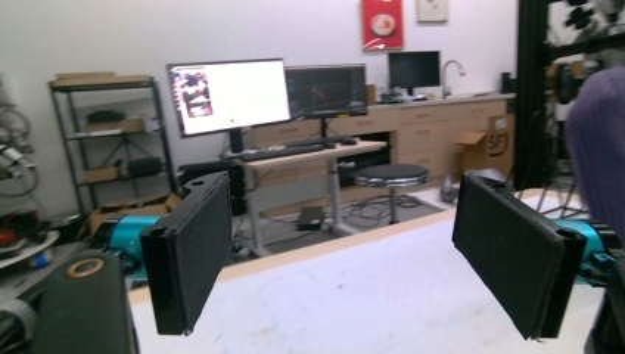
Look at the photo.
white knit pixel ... No white knit in view
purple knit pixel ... (x=597, y=148)
